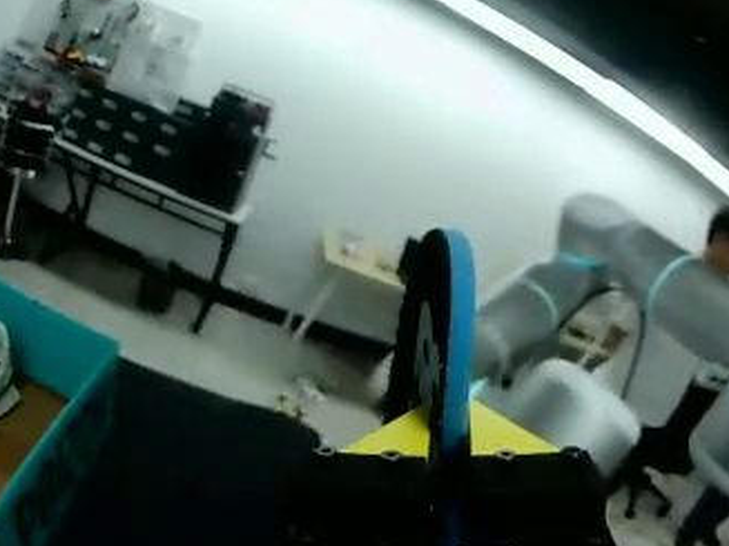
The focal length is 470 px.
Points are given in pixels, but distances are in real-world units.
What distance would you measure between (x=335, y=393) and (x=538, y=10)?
9.075 ft

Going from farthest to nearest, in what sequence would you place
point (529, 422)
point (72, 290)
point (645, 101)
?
point (645, 101)
point (72, 290)
point (529, 422)

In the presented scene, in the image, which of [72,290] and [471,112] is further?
[471,112]

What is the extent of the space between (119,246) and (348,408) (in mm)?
1938

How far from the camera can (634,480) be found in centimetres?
251.0

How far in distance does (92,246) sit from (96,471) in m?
2.975

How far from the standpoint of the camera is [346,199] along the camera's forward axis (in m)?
3.107

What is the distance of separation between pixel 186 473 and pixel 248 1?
2.942 meters

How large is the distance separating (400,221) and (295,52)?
134.7 centimetres

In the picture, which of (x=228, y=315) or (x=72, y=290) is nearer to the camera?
(x=72, y=290)

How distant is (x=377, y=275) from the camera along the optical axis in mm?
2704

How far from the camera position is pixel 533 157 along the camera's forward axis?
3204 mm

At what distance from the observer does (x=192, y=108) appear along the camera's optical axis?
99.56 inches

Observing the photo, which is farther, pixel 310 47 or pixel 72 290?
pixel 310 47

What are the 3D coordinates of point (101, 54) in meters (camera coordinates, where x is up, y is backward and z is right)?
(1.394, -2.619, -1.884)

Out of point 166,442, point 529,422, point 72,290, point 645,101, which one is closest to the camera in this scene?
point 529,422

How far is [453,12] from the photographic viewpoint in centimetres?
287.1

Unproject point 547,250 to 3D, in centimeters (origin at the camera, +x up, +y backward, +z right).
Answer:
(15.8, -339.3, 138.5)

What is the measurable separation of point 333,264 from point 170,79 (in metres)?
1.501

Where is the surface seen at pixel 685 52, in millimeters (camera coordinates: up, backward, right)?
(1704, -2732, 2444)

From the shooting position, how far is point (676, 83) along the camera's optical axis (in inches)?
111.17

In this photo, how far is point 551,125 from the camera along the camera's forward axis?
10.388ft

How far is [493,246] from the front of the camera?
3.325 meters
